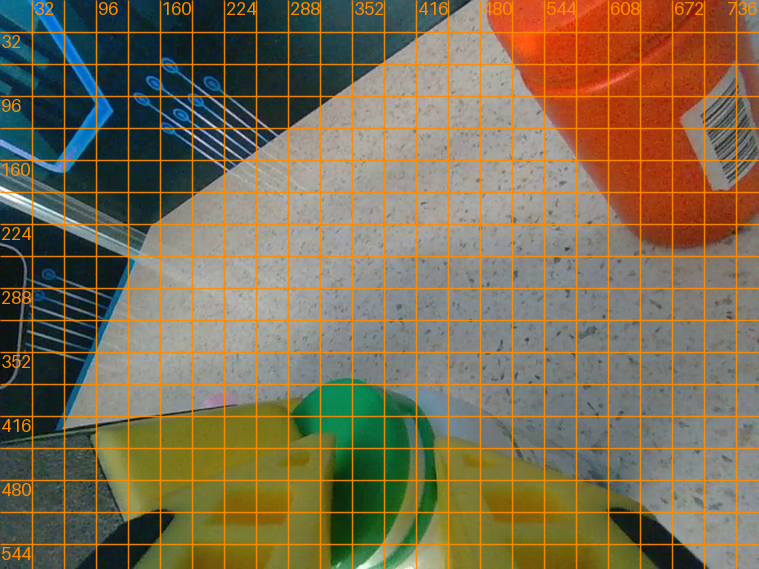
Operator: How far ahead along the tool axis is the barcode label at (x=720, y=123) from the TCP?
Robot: 6.3 cm
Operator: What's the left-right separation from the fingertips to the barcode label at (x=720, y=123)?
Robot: Right by 9.0 cm
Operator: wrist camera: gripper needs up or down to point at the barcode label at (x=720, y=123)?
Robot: Up
